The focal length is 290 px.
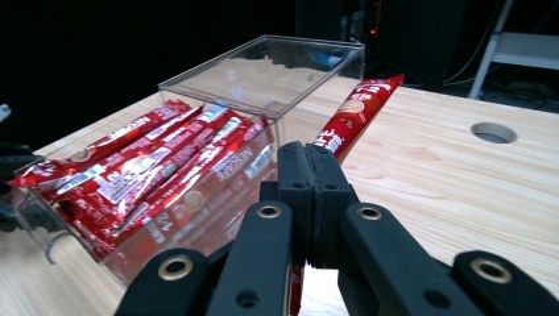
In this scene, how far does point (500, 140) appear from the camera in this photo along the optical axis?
0.364 meters

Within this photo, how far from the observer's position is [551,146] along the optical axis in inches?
13.20

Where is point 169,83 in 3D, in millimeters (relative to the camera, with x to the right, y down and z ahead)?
(-117, -79, 305)

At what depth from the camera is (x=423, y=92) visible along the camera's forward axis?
46.8cm

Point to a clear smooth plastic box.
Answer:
[264, 73]

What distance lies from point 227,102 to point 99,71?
1.057 m

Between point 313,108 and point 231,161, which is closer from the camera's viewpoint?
point 231,161

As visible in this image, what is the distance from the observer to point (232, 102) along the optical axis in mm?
265

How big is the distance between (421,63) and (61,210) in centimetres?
176.0

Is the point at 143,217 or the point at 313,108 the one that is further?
the point at 313,108

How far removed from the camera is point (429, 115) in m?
0.413

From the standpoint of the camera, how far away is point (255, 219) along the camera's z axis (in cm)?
6.9

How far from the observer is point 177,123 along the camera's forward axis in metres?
0.261

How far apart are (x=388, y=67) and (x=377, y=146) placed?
172.9 centimetres

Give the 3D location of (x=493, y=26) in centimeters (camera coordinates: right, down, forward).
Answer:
(121.9, -74.4, 161.4)

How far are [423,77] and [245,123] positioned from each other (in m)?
1.619

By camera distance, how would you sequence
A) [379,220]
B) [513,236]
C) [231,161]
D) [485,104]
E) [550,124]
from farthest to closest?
[485,104] > [550,124] > [513,236] > [231,161] > [379,220]

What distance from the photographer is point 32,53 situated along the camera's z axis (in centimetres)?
90.6
